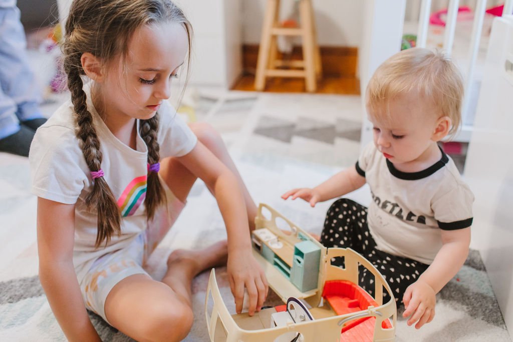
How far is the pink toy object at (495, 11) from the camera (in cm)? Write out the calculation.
Edge pixels: (485, 12), (503, 7)
Physical size ≈ 4.8 cm
Apparent size = √((503 - 485)² + (12 - 7)²) = 19 px
Focal length ≈ 460 px
Depth = focal length · physical size / apparent size = 460 · 4.8 / 19 = 116.2 cm
